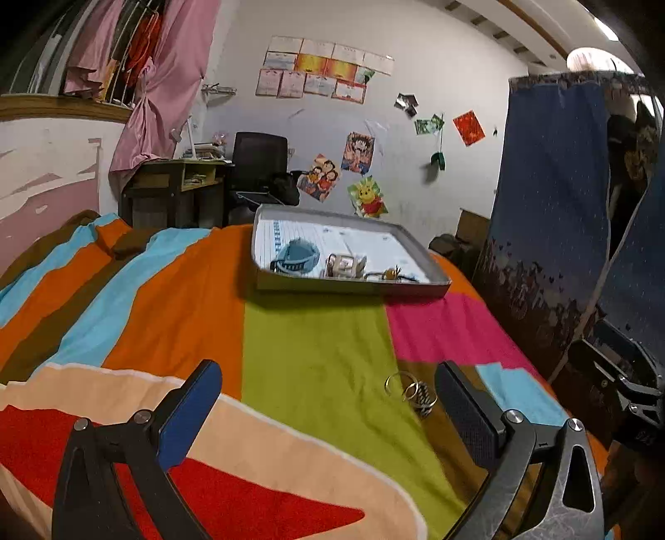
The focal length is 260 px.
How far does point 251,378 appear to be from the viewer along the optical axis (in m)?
0.28

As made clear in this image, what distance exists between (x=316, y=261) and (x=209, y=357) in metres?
0.22

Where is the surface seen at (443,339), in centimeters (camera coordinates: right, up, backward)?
(18.5, -8.1, -37.9)

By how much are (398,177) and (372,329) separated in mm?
2180

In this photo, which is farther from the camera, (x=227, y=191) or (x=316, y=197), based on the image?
(x=316, y=197)

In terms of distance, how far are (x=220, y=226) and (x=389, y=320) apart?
2.16 meters

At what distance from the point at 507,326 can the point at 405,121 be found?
6.499 ft

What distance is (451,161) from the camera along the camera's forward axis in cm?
211.7

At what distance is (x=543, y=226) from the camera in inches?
30.97

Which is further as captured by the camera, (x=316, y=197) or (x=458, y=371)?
(x=316, y=197)

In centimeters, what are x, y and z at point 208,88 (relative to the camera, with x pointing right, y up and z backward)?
(-99.5, 167.3, -145.1)

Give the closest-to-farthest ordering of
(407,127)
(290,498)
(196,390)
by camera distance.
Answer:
(196,390) → (290,498) → (407,127)

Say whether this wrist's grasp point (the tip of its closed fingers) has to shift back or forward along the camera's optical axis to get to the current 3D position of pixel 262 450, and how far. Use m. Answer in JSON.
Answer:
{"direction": "forward", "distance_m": 0.074}

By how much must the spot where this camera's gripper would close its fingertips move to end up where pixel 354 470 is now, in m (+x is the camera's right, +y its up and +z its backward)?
(0.026, -0.144, -0.075)

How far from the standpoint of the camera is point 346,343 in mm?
359

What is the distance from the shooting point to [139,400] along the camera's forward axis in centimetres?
19.5

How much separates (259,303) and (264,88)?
7.352ft

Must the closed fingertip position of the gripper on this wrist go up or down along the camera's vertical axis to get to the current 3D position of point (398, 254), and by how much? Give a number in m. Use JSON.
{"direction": "up", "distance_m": 0.112}

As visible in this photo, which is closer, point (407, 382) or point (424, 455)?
point (424, 455)

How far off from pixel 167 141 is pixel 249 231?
1346mm

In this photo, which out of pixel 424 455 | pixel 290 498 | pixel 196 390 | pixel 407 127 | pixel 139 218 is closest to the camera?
pixel 196 390

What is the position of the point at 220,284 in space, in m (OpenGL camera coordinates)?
(-0.164, 0.007, -0.362)

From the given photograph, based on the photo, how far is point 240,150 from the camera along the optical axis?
1.69 meters

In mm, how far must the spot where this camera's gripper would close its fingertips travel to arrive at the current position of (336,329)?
239

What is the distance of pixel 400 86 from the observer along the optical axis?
174.8 centimetres

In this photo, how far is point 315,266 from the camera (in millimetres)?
426

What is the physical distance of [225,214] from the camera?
2.06 m
